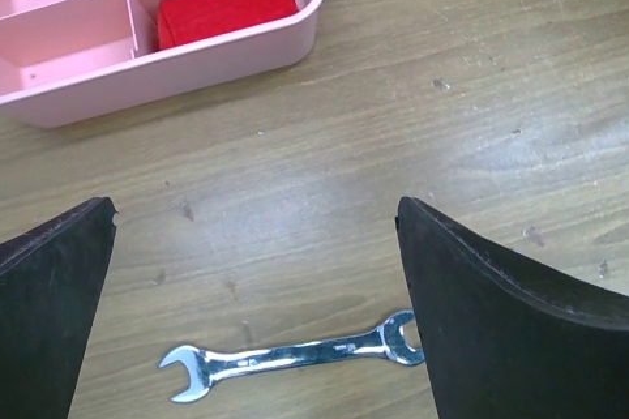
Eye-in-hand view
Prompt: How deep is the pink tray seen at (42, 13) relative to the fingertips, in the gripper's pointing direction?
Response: 19.2 centimetres

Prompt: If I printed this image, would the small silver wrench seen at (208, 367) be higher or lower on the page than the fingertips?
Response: lower

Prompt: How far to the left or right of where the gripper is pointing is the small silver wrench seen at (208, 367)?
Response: 3.5 centimetres left

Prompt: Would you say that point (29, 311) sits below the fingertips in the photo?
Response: yes

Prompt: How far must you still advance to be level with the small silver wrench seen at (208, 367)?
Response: 1.8 centimetres

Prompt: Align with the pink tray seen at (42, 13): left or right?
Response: left

